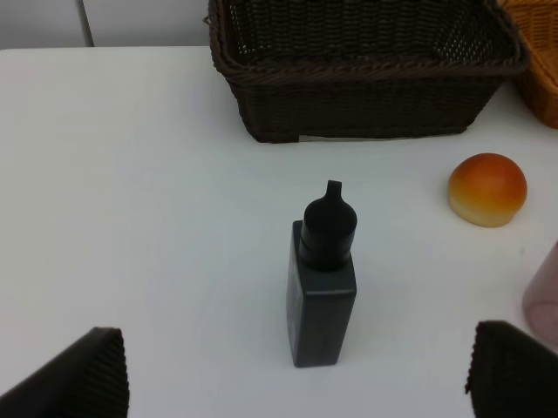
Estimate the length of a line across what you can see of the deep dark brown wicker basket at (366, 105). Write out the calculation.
Real span: about 26.9 cm
Edge pixels: (218, 71), (521, 71)
Apparent span = 521 - 218 = 303 px
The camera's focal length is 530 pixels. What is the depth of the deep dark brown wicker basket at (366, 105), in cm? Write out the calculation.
Depth = focal length * real span / apparent span = 530 * 26.9 / 303 = 47.1 cm
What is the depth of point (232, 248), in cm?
45.0
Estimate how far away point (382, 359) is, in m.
0.393
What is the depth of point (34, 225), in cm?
45.4
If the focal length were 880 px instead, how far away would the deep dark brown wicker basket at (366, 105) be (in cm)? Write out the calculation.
Depth = focal length * real span / apparent span = 880 * 26.9 / 303 = 78.1 cm
